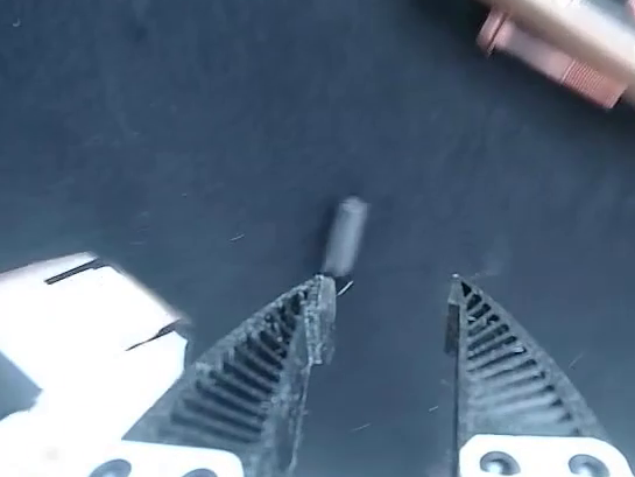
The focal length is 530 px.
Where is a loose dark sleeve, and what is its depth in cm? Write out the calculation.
Position in the image: (344, 232)
Edges: (329, 233), (362, 241)
Size in the image = √((362 - 329)² + (241 - 233)²) = 34 px
True size ≈ 1.8 cm
Distance = focal length × true size / size in the image = 530 × 1.8 / 34 = 28.1 cm
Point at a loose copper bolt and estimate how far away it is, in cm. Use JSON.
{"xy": [554, 63], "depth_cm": 24.9}
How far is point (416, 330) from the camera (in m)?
0.28
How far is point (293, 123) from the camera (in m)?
0.27
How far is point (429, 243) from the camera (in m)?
0.27
